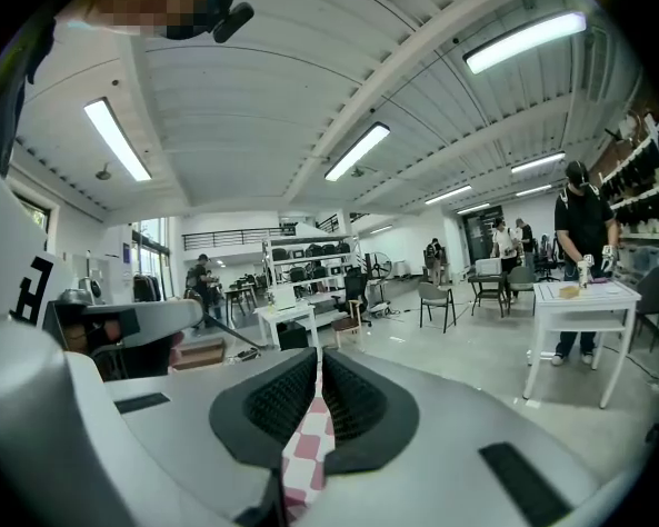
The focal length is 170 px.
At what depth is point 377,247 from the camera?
5.451 m

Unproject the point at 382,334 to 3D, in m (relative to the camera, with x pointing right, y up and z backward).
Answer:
(0.883, -1.162, -2.603)

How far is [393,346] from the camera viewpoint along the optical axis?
216.5 centimetres

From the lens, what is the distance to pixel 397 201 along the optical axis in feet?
15.117

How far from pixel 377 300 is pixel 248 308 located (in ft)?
12.206

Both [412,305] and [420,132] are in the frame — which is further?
[412,305]

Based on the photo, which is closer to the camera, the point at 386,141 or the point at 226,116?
the point at 226,116

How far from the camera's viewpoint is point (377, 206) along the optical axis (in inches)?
177.30

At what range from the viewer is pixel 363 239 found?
573.2 cm

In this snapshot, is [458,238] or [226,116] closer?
[226,116]

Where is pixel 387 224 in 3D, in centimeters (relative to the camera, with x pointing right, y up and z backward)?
(179.3, 121.5, -499.7)

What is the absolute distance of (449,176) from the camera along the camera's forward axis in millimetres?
3224

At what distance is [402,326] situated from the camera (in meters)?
2.751

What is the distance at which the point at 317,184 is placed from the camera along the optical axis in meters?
3.083

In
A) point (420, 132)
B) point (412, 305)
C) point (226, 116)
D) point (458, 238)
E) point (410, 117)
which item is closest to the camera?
point (226, 116)

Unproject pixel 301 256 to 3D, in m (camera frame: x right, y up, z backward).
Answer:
(-0.510, 0.131, -3.048)

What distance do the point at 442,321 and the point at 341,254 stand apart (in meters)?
2.286

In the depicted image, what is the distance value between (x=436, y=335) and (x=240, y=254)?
5.562 meters

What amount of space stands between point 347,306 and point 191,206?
337.5cm

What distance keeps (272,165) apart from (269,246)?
129.8 centimetres

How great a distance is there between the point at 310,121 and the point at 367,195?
2607 millimetres

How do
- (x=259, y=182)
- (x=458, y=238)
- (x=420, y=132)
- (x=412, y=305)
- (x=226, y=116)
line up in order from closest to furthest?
1. (x=226, y=116)
2. (x=420, y=132)
3. (x=259, y=182)
4. (x=412, y=305)
5. (x=458, y=238)

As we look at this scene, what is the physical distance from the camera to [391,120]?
1656 millimetres
